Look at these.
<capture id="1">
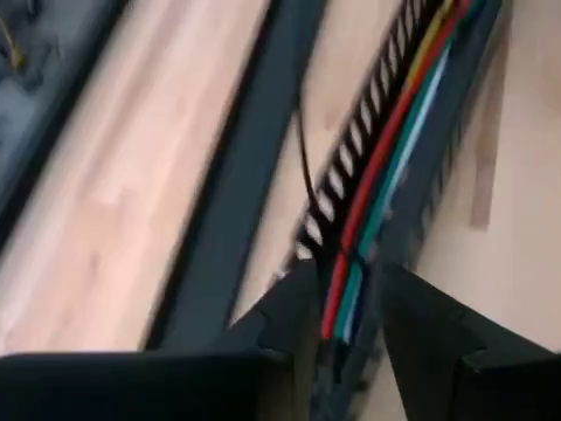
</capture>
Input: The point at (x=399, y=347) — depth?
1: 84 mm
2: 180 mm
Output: 1
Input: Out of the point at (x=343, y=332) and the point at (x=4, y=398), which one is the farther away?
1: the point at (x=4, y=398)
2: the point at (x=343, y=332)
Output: 2
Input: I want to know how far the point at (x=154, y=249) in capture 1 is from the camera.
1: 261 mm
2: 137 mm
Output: 1
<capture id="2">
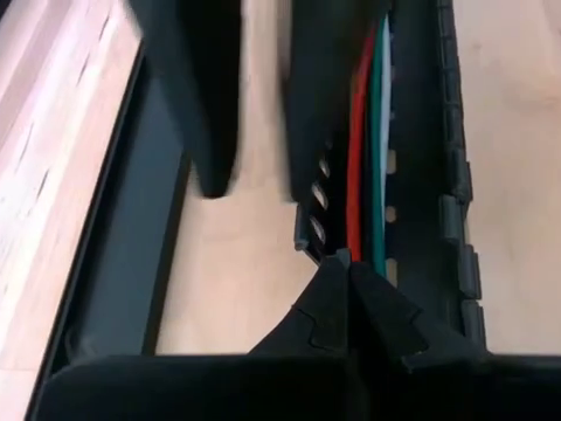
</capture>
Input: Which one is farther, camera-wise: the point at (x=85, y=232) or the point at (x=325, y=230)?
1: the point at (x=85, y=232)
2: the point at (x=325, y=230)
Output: 1
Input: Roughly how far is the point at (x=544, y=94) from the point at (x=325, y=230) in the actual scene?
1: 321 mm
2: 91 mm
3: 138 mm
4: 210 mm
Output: 2
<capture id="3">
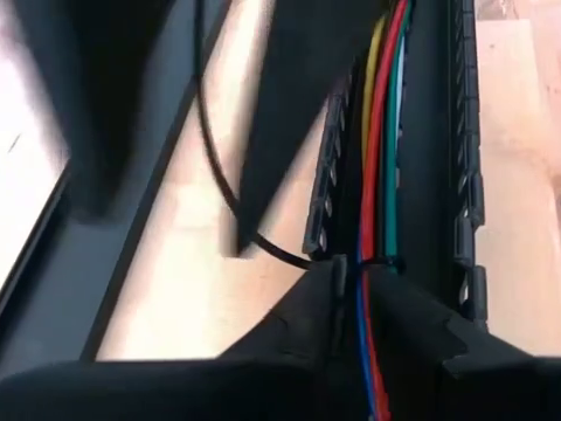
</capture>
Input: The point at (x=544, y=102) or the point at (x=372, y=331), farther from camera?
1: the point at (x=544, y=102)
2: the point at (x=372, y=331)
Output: 1
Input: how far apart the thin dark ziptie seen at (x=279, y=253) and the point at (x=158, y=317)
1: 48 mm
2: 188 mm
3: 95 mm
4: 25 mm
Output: 1
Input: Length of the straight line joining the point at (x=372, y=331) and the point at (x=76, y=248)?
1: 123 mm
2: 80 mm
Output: 1
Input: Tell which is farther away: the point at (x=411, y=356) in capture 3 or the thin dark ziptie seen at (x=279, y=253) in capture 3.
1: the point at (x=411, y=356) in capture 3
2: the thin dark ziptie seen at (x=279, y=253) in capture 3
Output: 2
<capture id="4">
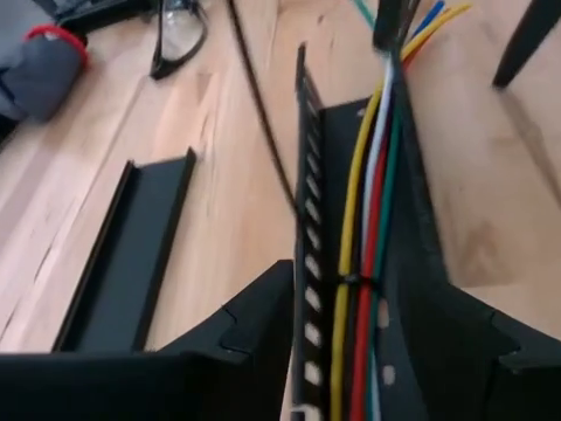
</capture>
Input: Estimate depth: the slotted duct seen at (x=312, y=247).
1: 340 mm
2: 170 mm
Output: 2
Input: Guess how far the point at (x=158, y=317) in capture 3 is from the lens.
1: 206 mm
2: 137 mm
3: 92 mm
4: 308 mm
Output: 2
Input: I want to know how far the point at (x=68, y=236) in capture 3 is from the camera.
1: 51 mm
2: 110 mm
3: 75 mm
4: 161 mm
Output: 4
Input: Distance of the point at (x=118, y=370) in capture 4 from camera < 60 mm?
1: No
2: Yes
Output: 2
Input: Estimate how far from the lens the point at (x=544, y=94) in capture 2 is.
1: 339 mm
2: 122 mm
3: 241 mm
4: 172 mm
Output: 2
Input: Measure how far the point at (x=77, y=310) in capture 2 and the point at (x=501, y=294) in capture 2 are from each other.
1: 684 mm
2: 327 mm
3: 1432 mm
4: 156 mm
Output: 4
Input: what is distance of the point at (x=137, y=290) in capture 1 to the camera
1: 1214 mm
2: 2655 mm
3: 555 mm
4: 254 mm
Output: 4
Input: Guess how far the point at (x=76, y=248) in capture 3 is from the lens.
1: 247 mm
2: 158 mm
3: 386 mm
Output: 2
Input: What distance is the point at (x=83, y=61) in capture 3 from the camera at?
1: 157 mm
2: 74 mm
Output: 2
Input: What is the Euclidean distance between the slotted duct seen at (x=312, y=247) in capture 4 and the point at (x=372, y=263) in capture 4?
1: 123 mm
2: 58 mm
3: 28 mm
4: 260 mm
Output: 3
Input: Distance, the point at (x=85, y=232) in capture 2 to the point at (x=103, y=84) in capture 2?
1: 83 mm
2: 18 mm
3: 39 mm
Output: 1
